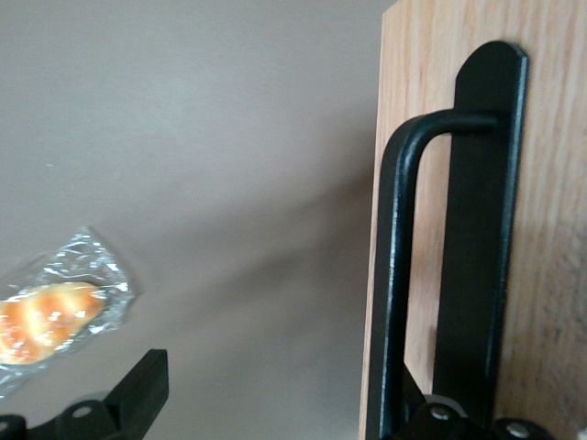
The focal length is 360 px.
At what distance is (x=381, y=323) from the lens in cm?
9.9

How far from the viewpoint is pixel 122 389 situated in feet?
0.375

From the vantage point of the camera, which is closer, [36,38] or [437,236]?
[437,236]

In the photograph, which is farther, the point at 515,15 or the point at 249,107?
the point at 249,107

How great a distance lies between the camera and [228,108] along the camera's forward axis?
32.6 centimetres

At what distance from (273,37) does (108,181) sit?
19.8 centimetres

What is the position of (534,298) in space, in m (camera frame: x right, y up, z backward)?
(0.067, -0.021, -0.099)

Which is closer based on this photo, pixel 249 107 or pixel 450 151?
pixel 450 151

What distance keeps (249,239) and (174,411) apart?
0.647 feet

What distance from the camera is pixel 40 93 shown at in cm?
29.5

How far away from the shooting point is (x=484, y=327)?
0.366 ft

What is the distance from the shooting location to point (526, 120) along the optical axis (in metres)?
0.099

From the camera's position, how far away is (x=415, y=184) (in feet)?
0.312

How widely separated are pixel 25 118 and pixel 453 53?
1.087 feet

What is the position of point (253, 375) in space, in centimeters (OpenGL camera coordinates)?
(-4.6, -16.2, -38.0)

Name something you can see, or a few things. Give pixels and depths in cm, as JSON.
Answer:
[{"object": "black handle", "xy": [394, 275], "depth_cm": 9.6}]

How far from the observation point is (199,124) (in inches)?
12.74
